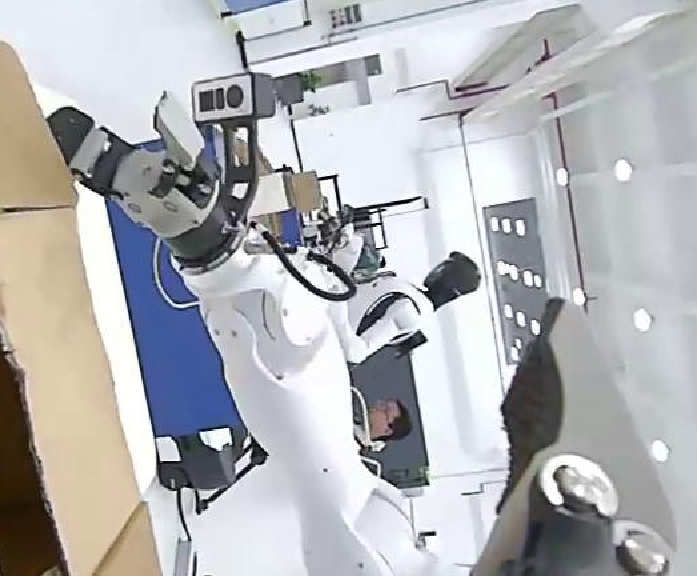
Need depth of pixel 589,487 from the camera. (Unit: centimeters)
8 centimeters
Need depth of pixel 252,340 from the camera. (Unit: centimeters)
55 centimeters
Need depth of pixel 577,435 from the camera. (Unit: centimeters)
10 centimeters
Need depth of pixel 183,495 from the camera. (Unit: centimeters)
317 centimeters
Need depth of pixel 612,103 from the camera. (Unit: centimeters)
937 centimeters
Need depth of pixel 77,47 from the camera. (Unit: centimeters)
266 centimeters
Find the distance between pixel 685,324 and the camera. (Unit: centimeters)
888 centimeters
